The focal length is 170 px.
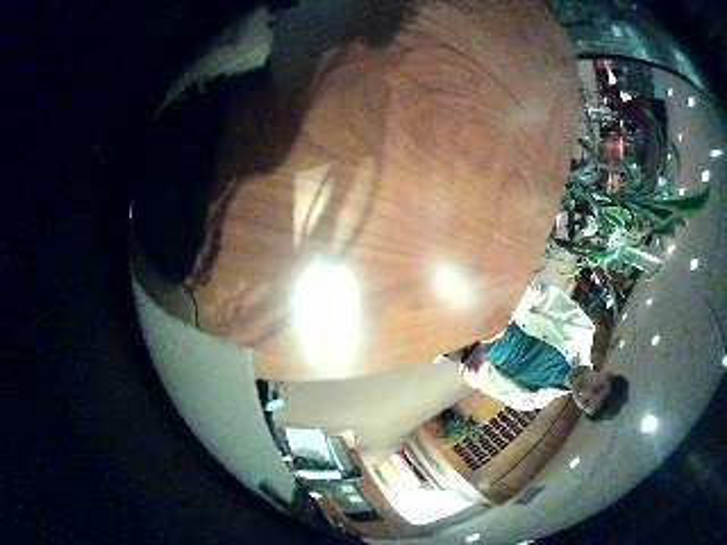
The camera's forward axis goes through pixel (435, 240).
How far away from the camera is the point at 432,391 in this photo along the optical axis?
1982 millimetres

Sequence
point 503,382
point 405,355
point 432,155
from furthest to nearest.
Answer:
point 503,382, point 405,355, point 432,155

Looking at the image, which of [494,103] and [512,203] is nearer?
[494,103]

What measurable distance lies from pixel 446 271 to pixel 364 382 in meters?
1.783

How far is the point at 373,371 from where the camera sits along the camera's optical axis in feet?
0.422

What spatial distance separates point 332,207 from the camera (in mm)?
76

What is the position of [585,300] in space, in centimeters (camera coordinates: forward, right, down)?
(443.5, 507.6, 208.2)

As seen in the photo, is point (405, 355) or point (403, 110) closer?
point (403, 110)

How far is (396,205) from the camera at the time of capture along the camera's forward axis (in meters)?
0.094

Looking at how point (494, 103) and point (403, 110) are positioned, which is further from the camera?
point (494, 103)

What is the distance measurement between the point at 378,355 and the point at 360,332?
36 mm

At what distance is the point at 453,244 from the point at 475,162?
2.46 inches

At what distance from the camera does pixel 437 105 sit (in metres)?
0.085

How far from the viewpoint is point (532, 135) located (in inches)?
5.56

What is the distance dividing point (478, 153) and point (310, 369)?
0.209 meters

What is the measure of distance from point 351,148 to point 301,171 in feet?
0.086

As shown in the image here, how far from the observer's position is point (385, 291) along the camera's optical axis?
109 mm

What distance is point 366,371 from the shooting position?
12.4cm

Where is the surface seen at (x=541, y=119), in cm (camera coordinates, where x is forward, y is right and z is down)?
(14.3, 11.6, -13.3)

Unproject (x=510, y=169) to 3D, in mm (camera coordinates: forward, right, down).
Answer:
(137, 65, -63)

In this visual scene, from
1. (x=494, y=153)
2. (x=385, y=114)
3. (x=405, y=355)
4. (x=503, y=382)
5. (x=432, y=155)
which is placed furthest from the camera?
(x=503, y=382)

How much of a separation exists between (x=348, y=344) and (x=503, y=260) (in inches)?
6.50

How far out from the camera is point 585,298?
4.434 meters
